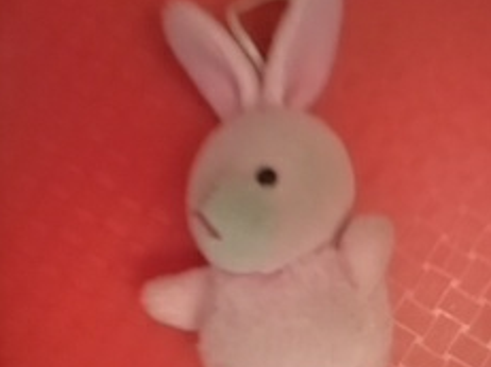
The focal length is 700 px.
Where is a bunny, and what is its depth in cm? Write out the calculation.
Position in the image: (283, 266)
Edge pixels: (190, 230), (392, 230)
Size in pixels = 392 - 190 = 202 px
True size ~ 4.0 cm
Distance from the camera = focal length * true size / size in pixels = 700 * 4.0 / 202 = 13.9 cm
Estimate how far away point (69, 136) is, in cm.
15.8
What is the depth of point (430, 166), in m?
0.164
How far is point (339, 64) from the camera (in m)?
0.161
